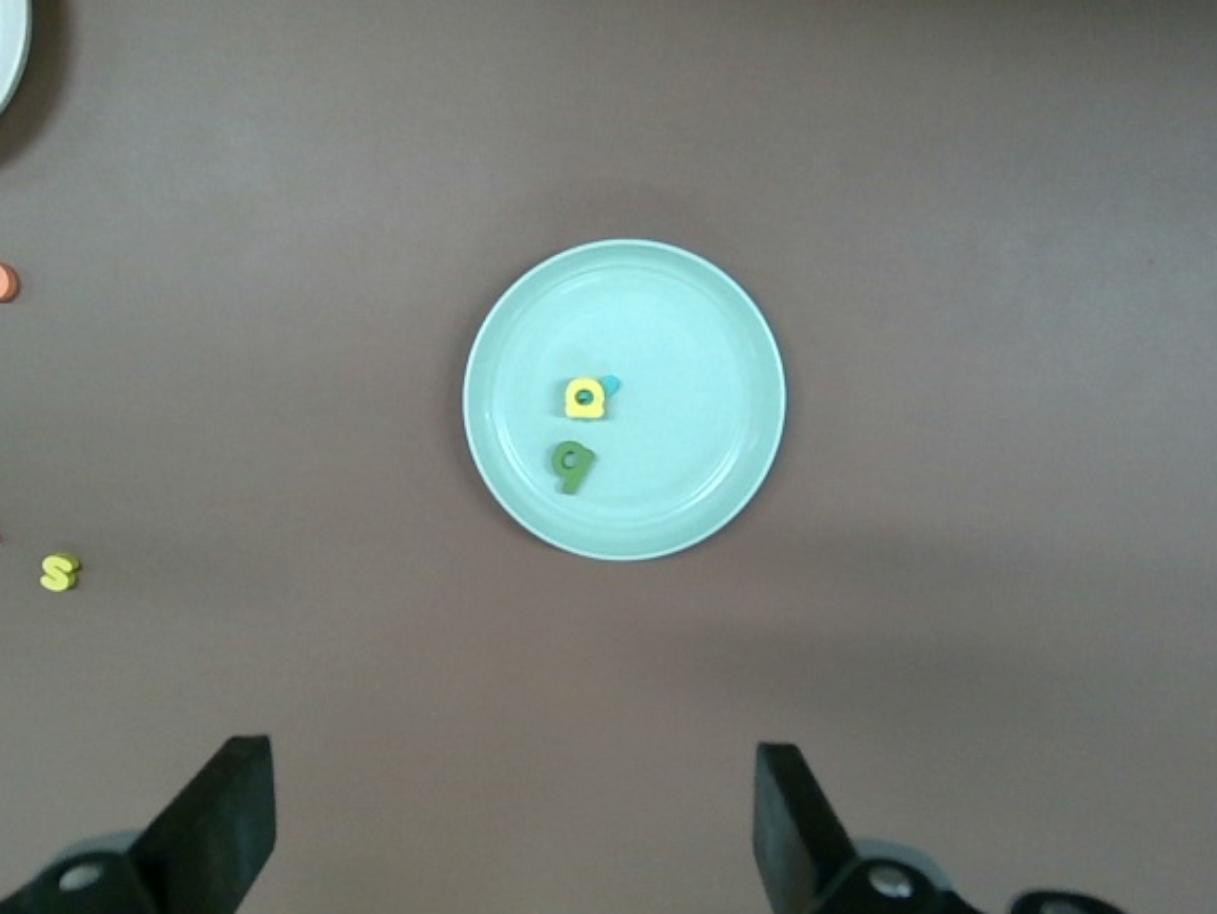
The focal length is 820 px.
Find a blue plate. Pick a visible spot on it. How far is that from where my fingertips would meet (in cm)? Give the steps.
Where the fingertips would meet: pixel (521, 760), depth ≈ 16.4 cm
Blue plate: pixel (643, 314), depth ≈ 51.5 cm
Forward = object depth - fingertip depth = 51.5 - 16.4 = 35.1 cm
Right of the fingertips ≈ 5.3 cm
Down from the fingertips ≈ -15.2 cm
Straight-line distance = sqrt(forward^2 + right^2 + down^2) = sqrt(35.1^2 + 5.3^2 + (-15.2)^2) = 38.6 cm
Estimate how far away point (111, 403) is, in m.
0.54
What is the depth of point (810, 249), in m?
0.52
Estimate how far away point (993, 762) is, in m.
0.57
